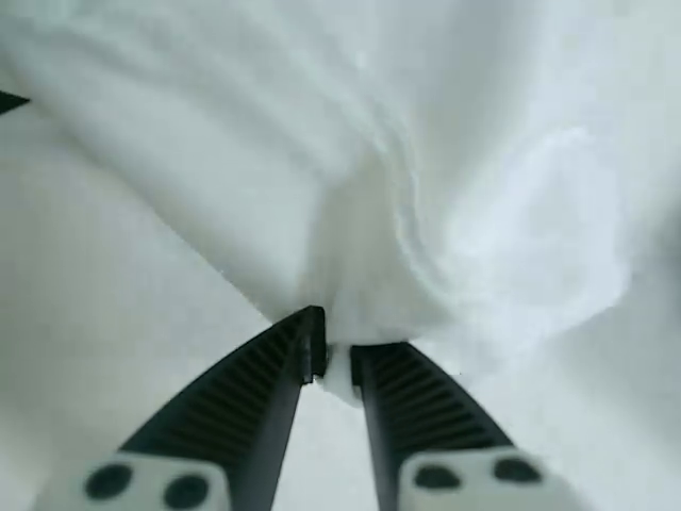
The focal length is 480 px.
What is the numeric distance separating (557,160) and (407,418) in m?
0.08

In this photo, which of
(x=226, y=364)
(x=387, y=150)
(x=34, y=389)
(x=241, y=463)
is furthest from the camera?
(x=34, y=389)

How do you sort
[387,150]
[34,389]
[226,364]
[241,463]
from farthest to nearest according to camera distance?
[34,389]
[387,150]
[226,364]
[241,463]

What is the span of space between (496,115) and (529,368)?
0.264 feet

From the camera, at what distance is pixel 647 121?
4.84 inches

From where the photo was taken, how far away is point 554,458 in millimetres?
169

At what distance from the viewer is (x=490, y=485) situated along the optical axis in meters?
0.07

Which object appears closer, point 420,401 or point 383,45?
point 420,401

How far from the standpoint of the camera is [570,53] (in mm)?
118

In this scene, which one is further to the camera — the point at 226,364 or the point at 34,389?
the point at 34,389

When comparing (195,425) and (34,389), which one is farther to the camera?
(34,389)

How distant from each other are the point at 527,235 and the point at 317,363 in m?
0.07

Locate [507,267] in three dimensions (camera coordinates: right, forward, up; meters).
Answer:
(0.045, 0.140, -0.003)

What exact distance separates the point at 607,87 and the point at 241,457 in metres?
0.12

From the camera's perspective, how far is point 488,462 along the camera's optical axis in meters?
0.08

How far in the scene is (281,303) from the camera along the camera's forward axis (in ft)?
0.48

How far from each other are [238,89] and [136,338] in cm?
8.6

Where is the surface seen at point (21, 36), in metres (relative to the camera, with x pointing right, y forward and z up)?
(-0.083, 0.120, 0.055)

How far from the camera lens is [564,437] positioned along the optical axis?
0.17 metres

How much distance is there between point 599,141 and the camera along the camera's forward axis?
0.13 m

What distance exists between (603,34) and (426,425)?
0.329 feet

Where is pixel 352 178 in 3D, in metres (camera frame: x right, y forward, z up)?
(0.001, 0.132, 0.021)

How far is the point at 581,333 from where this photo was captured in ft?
0.48
